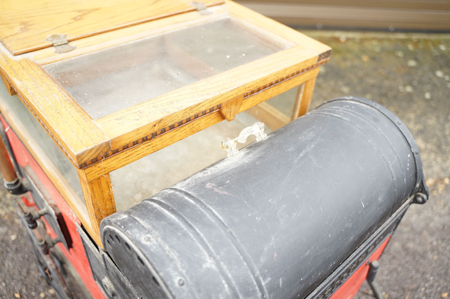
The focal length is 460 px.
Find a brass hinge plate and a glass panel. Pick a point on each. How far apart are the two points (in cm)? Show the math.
Brass hinge plate: at (60, 43), depth ≈ 95.6 cm
Glass panel: at (158, 64), depth ≈ 96.6 cm
Gap across the image ≈ 20.5 cm
Depth gap = 96.6 − 95.6 = 1.0 cm
Distance = √(gap across the image² + depth gap²) = √(20.5² + 1.0²) = 20.5 cm
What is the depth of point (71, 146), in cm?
74.2
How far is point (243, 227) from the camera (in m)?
0.759
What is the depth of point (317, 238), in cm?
81.0
